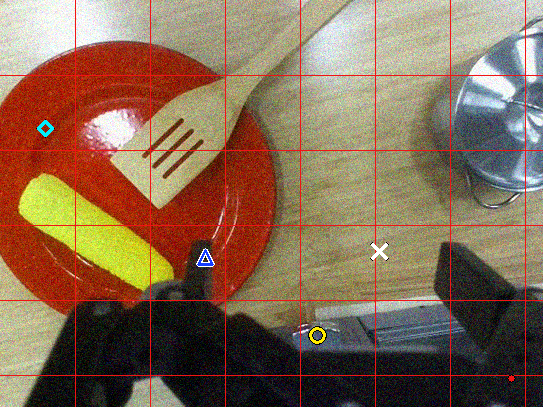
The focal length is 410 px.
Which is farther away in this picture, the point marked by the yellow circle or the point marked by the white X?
The point marked by the white X is the more distant one.

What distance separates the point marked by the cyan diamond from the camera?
346 mm.

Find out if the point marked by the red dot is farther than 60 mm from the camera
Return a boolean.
True

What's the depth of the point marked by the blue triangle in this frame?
The depth is 141 mm.

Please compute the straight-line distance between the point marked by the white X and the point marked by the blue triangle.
The distance is about 291 mm.

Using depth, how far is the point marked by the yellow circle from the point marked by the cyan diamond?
Approximately 279 mm.

